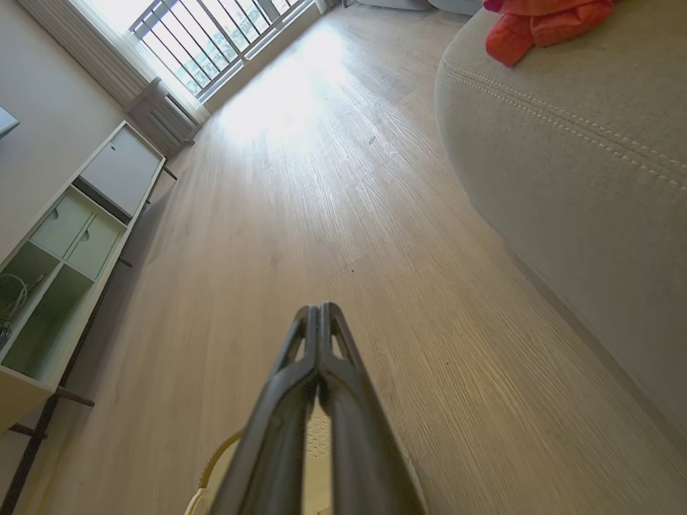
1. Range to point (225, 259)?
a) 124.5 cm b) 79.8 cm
a) 124.5 cm
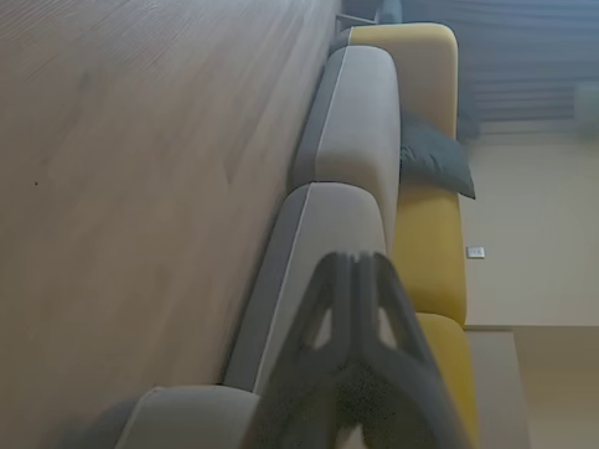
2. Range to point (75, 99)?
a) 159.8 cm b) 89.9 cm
b) 89.9 cm
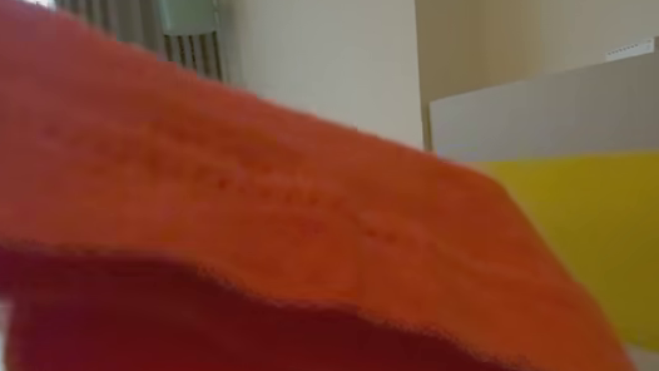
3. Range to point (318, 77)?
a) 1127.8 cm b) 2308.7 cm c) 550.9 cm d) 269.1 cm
d) 269.1 cm
